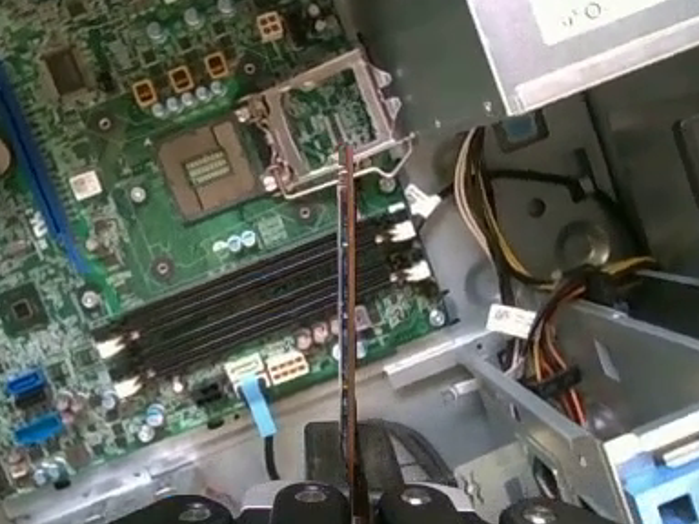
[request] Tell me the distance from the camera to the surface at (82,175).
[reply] Looking through the camera, the surface at (82,175) is about 33.9 centimetres away.
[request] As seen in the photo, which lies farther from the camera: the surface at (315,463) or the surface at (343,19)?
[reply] Of the surface at (315,463) and the surface at (343,19), the more distant from the viewpoint is the surface at (343,19).
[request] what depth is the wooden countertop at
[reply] This photo doesn't show any wooden countertop.
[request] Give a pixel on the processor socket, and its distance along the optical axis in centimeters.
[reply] (213,166), 34.7 centimetres
